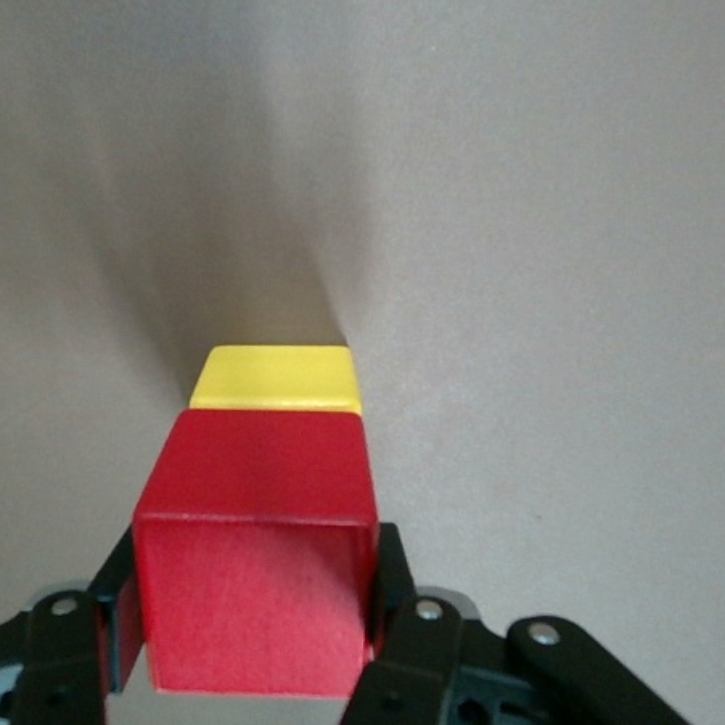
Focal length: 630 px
[INFO] the yellow cube seen at (274, 380) depth: 19 centimeters
[INFO] the red cube seen at (248, 573) width estimate: 5 centimeters
[INFO] the red cube seen at (248, 573) range from camera: 12 centimeters
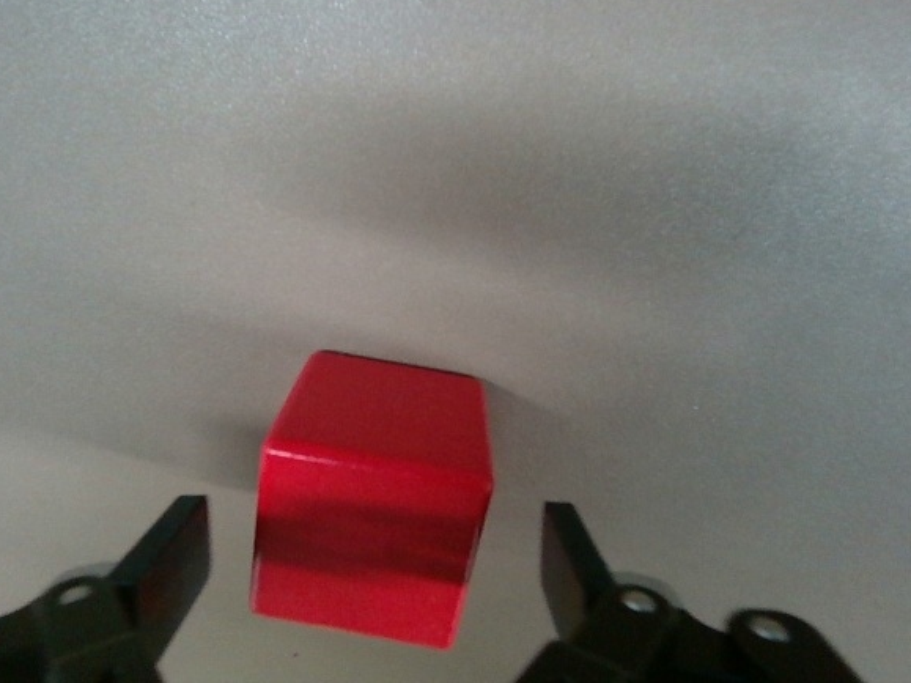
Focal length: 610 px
[INFO] the red block depth: 13 centimeters
[INFO] the red block width estimate: 5 centimeters
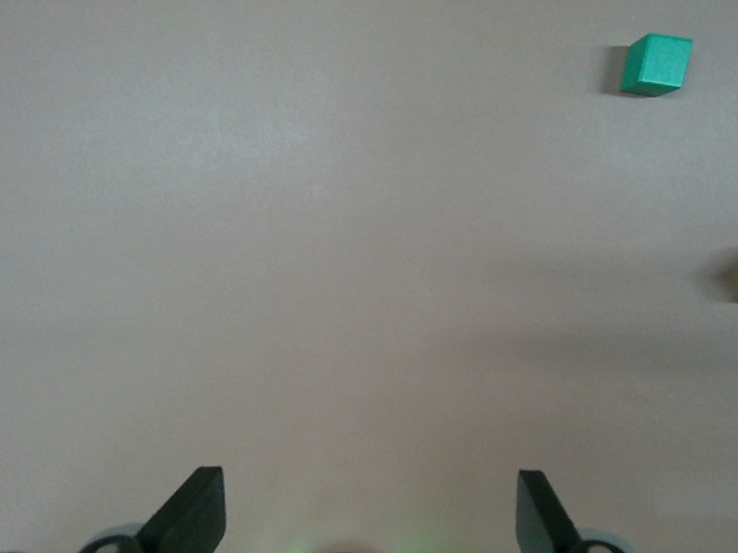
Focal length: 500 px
[INFO] the green cube depth: 54 centimeters
[INFO] the green cube width estimate: 7 centimeters
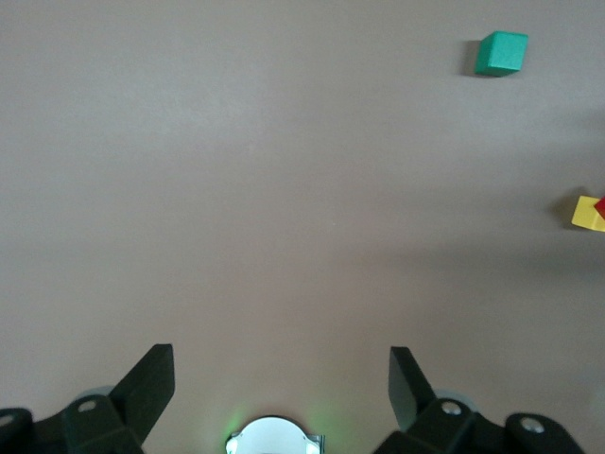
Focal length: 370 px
[INFO] the green cube seen at (502, 53) depth: 54 centimeters
